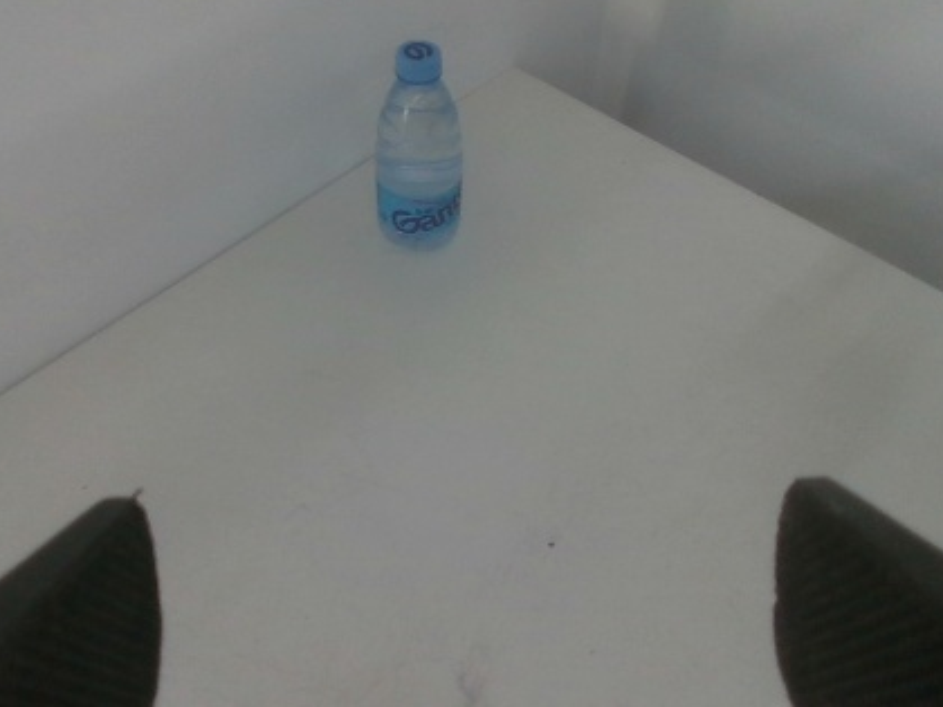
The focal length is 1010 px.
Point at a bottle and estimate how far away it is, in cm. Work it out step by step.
Location: (418, 133)
Edges: (378, 144), (459, 144)
Apparent span = 459 − 378 = 81 px
Physical span ≈ 5.9 cm
Distance from the camera = focal length × physical span / apparent span = 1010 × 5.9 / 81 = 73.6 cm
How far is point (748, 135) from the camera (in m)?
1.021
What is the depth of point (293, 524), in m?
0.635
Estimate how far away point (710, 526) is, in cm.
63.4
